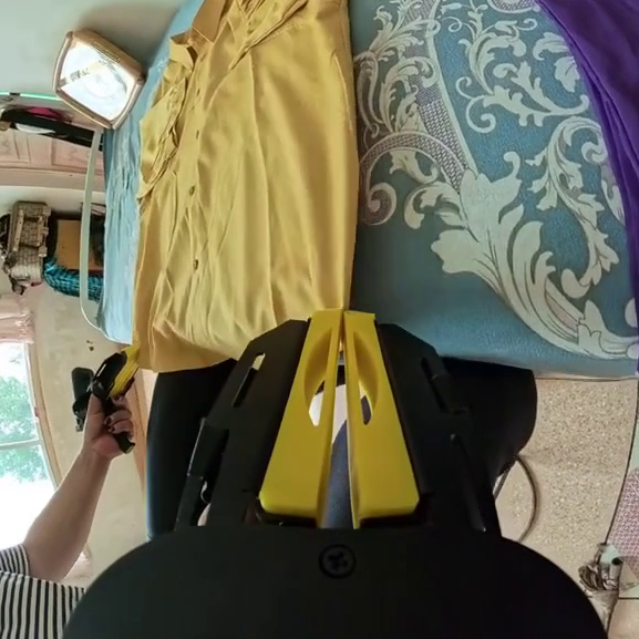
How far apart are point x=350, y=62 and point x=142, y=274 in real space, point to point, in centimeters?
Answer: About 53.6cm, straight-line.
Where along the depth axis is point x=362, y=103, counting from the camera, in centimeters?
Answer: 22.1cm.
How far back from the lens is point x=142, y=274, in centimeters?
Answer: It's roughly 56.8cm from the lens.
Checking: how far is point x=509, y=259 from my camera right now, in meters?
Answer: Point x=509, y=259 sits about 0.152m away.
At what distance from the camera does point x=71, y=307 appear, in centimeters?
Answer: Close to 250.7cm.
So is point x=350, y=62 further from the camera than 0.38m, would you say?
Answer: No.
